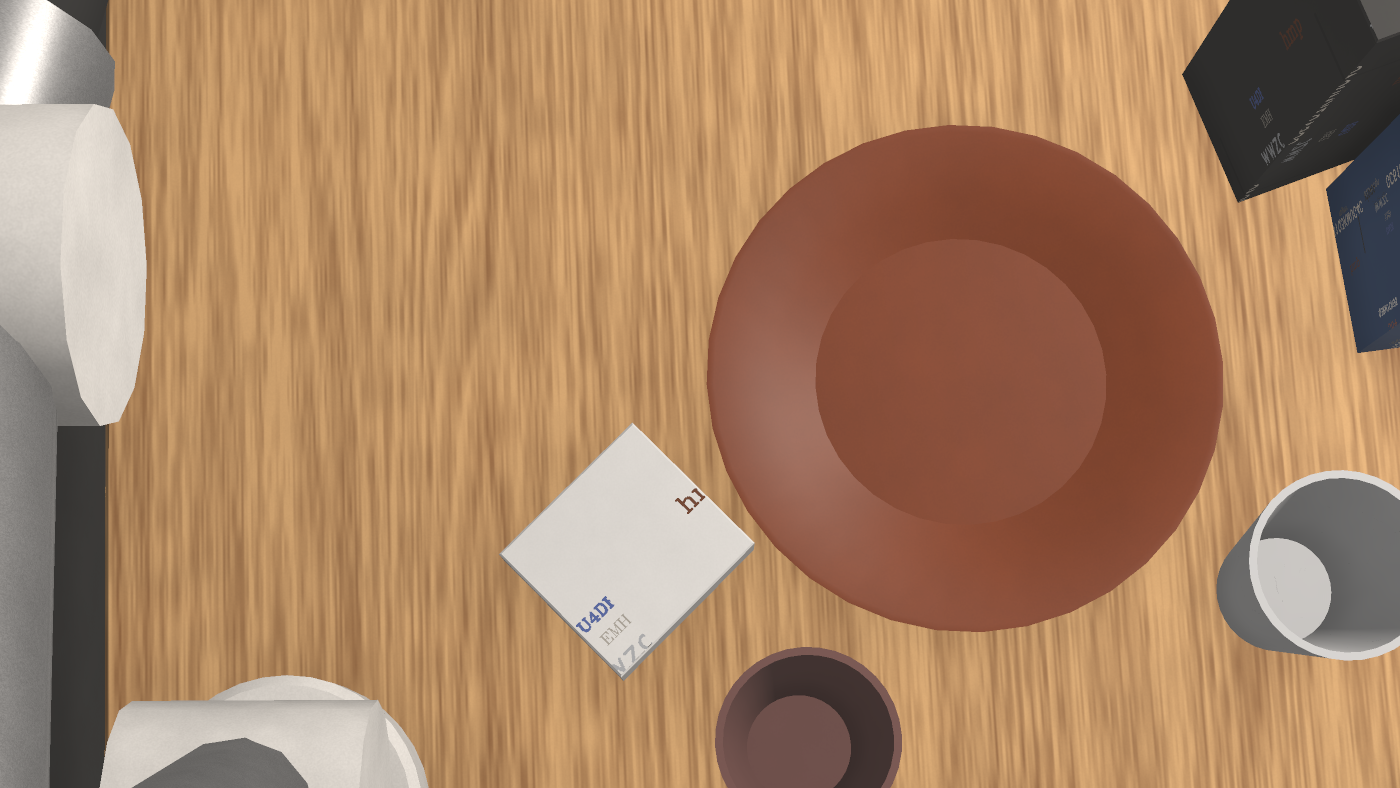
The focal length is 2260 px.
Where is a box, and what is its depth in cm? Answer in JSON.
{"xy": [627, 551], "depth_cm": 92.7}
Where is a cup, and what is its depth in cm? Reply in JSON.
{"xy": [808, 724], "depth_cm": 93.7}
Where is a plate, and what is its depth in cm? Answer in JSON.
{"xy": [965, 378], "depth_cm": 96.3}
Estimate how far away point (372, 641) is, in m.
0.948
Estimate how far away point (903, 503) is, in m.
0.954
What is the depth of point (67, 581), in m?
0.980
